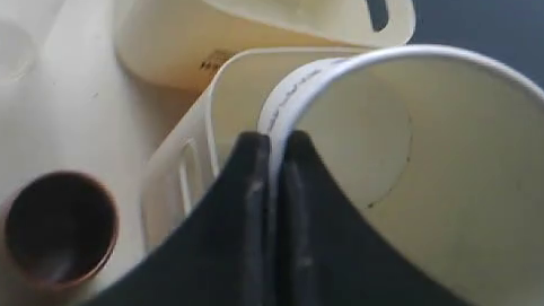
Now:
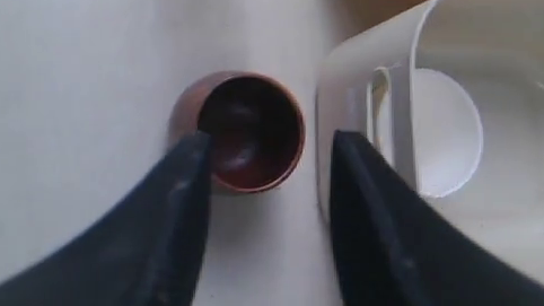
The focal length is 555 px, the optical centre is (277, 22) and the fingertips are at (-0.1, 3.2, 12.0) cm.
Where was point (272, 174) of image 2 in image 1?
[90, 267]
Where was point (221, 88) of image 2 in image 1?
[26, 195]
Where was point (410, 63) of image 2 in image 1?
[206, 125]
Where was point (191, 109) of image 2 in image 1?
out of view
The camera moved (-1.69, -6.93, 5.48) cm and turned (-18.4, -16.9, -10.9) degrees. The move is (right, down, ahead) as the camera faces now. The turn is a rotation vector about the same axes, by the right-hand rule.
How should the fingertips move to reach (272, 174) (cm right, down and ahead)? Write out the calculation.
Match in image 1: (90, 267)
Lens distortion: small
Corrected for the turn = (90, 267) rotated by (18.4, 16.9, 10.9) degrees = (246, 47)
Shift in y = 47 − 174 = -127 px
Pixels from centre = 47 − 22 = 25 px
Depth = (focal length × move down − pixels from centre × move ahead) ÷ shift = (555 × (-6.93) − 25 × 5.48) ÷ (-127) = (-3846.15 − 137) ÷ (-127) = -3983.15 ÷ (-127) = 31.4 cm
Right of the camera = (x − centre x) × depth ÷ focal length = (272 − 277) × 31.4 ÷ 555 = -0.3 cm
Down from the camera = (y − centre y) × depth ÷ focal length = (174 − 22) × 31.4 ÷ 555 = 8.6 cm
From the fingertips = (right, down, depth) − fingertips = (-0.3, 8.6, 31.4) − (-0.1, 3.2, 12.0) = (-0.2, 5.4, 19.4) cm
Is that point where the fingertips would close? no
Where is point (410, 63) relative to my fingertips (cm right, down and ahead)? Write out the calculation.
Match in image 1: (206, 125)
Lens distortion: small
Corrected for the turn = (206, 125) rotated by (18.4, 16.9, 10.9) degrees = (370, -55)
Shift in y = -55 − 63 = -118 px
Pixels from centre = -55 − 22 = -77 px
Depth = (focal length × move down − pixels from centre × move ahead) ÷ shift = (555 × (-6.93) − (-77) × 5.48) ÷ (-118) = (-3846.15 − (-421.96)) ÷ (-118) = -3424.19 ÷ (-118) = 29.0 cm
Right of the camera = (x − centre x) × depth ÷ focal length = (410 − 277) × 29.0 ÷ 555 = 6.9 cm
Down from the camera = (y − centre y) × depth ÷ focal length = (63 − 22) × 29.0 ÷ 555 = 2.1 cm
From the fingertips = (right, down, depth) − fingertips = (6.9, 2.1, 29.0) − (-0.1, 3.2, 12.0) = (7.0, -1.1, 17.0) cm
Is that point where the fingertips would close? no
